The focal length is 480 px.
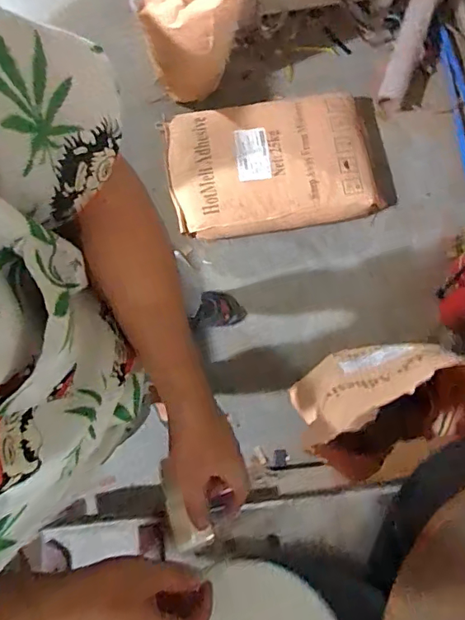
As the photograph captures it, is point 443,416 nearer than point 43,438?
No

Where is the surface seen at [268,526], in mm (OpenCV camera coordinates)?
(53, 269, 653)

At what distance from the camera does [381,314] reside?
4.691 feet

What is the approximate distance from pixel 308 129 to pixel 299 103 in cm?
9.4

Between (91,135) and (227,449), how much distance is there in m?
0.37

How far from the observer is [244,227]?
59.45 inches

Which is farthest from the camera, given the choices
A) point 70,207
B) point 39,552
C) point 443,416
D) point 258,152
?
point 258,152

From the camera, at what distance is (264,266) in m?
1.53

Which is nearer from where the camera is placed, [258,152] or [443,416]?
[443,416]

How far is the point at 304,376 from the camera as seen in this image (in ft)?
4.75

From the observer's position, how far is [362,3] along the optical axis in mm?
1533

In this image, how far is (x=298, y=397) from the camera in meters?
1.44

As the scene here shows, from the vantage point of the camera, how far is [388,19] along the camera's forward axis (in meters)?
1.58

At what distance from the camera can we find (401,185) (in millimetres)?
1550

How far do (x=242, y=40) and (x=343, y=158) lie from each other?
609 millimetres

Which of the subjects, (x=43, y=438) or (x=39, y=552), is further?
(x=39, y=552)

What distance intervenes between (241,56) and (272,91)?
0.685ft

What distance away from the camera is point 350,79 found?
5.270 ft

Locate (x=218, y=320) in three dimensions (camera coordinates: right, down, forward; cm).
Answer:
(-2.7, 1.0, 148.6)

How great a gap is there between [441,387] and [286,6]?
1.35 meters

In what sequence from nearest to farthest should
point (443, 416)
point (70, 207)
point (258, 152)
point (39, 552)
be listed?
point (70, 207), point (39, 552), point (443, 416), point (258, 152)

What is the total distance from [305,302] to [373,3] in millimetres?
1059

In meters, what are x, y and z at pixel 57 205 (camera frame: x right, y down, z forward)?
(-0.107, -0.070, 0.306)
